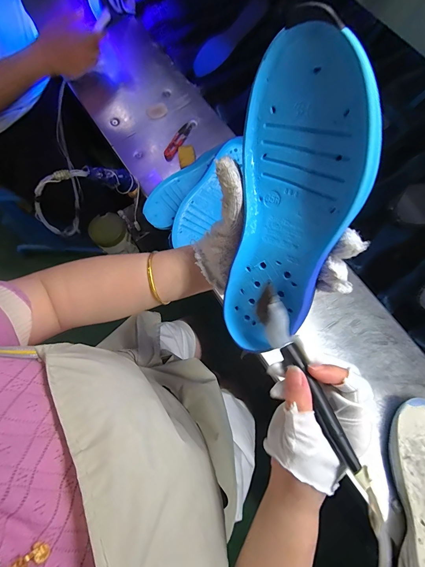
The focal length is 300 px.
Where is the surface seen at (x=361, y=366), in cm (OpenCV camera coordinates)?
(25.7, 14.3, 51.3)

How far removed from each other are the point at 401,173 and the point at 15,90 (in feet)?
2.805

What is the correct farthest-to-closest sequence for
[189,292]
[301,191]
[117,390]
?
[189,292]
[117,390]
[301,191]

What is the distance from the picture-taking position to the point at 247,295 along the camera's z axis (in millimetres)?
288

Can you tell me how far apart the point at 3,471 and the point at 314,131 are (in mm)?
288

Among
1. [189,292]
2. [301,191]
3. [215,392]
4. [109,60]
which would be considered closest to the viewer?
[301,191]

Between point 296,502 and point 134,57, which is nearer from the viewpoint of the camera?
point 296,502

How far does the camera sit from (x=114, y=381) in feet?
0.849

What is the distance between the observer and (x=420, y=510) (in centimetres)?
43.5

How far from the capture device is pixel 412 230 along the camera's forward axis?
57.0 cm

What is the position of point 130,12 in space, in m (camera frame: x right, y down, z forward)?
(-0.207, -0.679, 0.747)

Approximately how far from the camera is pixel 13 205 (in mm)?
887

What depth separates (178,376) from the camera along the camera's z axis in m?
0.461

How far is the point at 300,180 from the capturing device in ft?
0.736

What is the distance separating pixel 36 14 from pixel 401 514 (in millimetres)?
1309

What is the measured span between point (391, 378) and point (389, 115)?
62.6cm

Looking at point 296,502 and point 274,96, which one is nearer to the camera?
point 274,96

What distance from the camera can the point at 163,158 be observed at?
0.646 m

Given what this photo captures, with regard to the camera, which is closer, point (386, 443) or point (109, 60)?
point (386, 443)

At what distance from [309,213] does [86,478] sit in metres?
0.243

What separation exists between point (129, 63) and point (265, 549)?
0.924 metres

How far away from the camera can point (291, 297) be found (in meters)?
0.262

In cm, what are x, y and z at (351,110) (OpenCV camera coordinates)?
(8.5, -10.6, 18.3)
